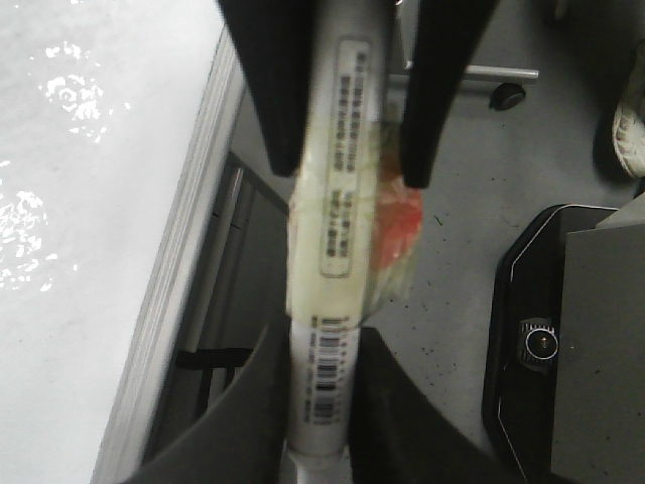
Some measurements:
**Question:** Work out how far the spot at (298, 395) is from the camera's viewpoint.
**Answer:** It's roughly 0.101 m from the lens.

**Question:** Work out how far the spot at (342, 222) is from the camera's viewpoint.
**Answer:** It's roughly 0.092 m from the lens.

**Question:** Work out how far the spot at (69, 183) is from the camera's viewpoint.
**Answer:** It's roughly 0.226 m from the lens.

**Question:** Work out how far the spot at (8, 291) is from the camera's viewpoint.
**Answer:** It's roughly 0.211 m from the lens.

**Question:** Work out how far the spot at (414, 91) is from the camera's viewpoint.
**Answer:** It's roughly 0.084 m from the lens.

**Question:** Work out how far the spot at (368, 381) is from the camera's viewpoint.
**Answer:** It's roughly 0.089 m from the lens.

